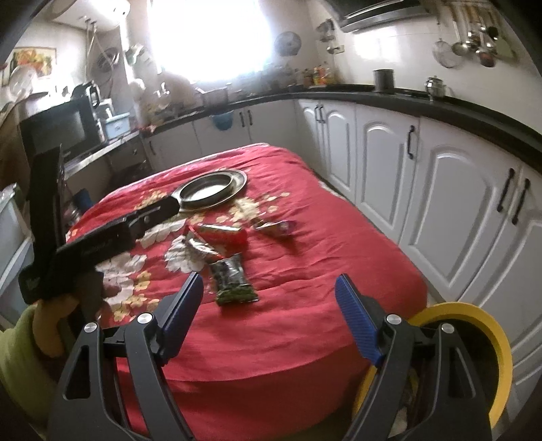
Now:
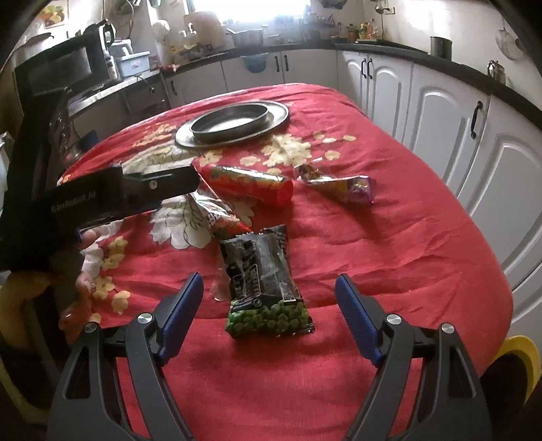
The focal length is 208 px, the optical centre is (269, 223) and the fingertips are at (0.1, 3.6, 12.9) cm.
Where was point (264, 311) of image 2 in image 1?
[233, 290]
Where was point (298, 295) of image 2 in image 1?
[249, 283]
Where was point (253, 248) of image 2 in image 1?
[226, 264]
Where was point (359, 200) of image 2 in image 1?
[283, 234]
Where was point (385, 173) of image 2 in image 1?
[304, 215]
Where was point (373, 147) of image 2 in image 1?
[300, 198]
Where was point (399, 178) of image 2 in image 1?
[314, 216]
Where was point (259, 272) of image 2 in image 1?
[229, 273]
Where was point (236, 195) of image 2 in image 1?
[215, 241]
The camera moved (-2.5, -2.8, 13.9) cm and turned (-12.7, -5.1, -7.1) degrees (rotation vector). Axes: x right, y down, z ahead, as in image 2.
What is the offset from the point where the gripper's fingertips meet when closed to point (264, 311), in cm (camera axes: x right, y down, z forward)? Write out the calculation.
Same point in image 1: (233, 290)
Lens distortion: small
Corrected for the turn = (233, 290) rotated by (12.7, 5.1, 7.1) degrees = (248, 238)
Shift in y = 238 - 311 = -73 px
Pixels from centre = 238 - 223 = 15 px
Depth = (focal length · move down - pixels from centre · move ahead) / shift = (208 · (-2.8) - 15 · 13.9) / (-73) = (-582.4 - 208.5) / (-73) = -790.9 / (-73) = 10.8 cm
Right of the camera ≈ -0.3 cm
Down from the camera ≈ 4.9 cm
Offset = (right, down, depth) - fingertips = (-0.3, 4.9, 10.8) - (0.1, 3.6, 12.9) = (-0.4, 1.3, -2.1) cm
Between the fingers? yes
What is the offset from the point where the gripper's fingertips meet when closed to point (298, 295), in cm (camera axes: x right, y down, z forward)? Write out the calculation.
Same point in image 1: (249, 283)
Lens distortion: small
Corrected for the turn = (249, 283) rotated by (12.7, 5.1, 7.1) degrees = (264, 234)
Shift in y = 234 - 295 = -61 px
Pixels from centre = 234 - 223 = 11 px
Depth = (focal length · move down - pixels from centre · move ahead) / shift = (208 · (-2.8) - 11 · 13.9) / (-61) = (-582.4 - 152.9) / (-61) = -735.3 / (-61) = 12.1 cm
Right of the camera ≈ 1.8 cm
Down from the camera ≈ 4.4 cm
Offset = (right, down, depth) - fingertips = (1.8, 4.4, 12.1) - (0.1, 3.6, 12.9) = (1.7, 0.8, -0.8) cm
Between the fingers? yes
